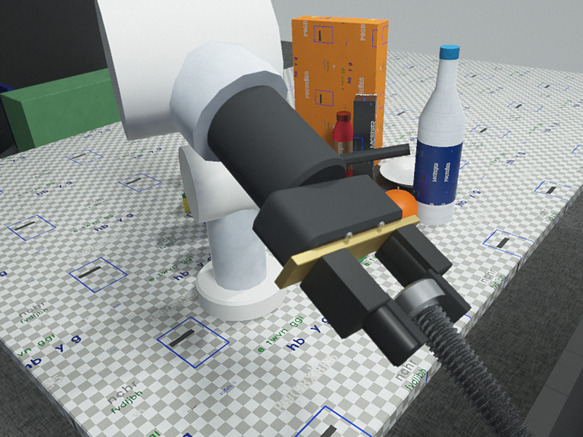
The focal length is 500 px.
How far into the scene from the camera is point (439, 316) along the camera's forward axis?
10.76 inches

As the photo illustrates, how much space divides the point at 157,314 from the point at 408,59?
5.324 ft

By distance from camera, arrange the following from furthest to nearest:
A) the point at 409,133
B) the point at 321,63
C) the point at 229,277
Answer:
the point at 409,133 → the point at 321,63 → the point at 229,277

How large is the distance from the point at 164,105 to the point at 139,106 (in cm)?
1.6

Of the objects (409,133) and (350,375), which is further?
(409,133)

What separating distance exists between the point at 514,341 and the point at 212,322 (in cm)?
145.4

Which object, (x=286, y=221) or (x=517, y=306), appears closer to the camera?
(x=286, y=221)

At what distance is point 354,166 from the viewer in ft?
3.266

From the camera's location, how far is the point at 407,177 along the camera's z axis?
106.2 cm

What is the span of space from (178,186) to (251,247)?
18.17 inches

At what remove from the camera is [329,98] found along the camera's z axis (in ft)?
3.597

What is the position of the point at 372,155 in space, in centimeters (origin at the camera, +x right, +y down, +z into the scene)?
(14.7, -11.4, 91.5)

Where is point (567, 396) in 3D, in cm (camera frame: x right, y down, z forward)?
(24.0, 15.5, 43.8)

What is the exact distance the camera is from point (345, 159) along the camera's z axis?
0.927 metres

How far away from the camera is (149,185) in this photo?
109.6 cm

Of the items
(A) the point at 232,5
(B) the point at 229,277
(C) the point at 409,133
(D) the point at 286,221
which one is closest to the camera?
(D) the point at 286,221

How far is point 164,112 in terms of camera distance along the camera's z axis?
335 mm

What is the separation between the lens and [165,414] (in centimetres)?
57.3

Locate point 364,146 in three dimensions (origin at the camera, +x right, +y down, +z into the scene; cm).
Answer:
(14.1, -13.8, 97.1)

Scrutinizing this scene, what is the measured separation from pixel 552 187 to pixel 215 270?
70.8cm

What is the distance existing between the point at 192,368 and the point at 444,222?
0.513 metres

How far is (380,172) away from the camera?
3.607ft
